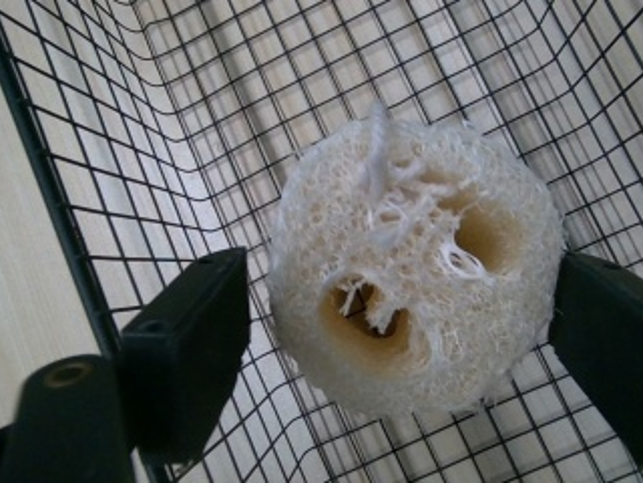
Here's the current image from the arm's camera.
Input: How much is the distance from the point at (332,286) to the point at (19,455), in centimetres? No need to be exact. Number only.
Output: 5
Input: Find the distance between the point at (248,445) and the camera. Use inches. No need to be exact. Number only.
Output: 7
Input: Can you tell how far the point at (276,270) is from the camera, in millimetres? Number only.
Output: 76
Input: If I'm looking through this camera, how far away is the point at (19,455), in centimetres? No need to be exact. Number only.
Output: 5
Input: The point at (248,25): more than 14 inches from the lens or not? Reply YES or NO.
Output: NO
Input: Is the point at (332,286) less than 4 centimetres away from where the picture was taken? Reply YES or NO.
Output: NO
